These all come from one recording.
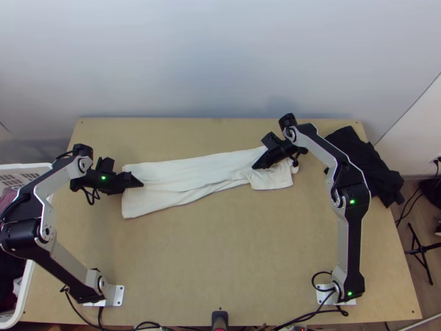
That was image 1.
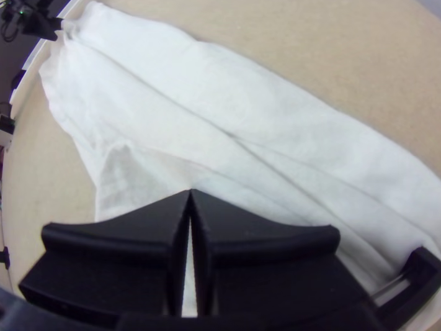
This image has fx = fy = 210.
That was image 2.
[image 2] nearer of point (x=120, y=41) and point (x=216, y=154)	point (x=216, y=154)
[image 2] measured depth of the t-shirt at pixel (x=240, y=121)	121 mm
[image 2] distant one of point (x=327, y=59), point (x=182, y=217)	point (x=327, y=59)
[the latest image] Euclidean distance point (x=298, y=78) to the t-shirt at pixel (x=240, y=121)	45 mm
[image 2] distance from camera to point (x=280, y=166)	109 mm
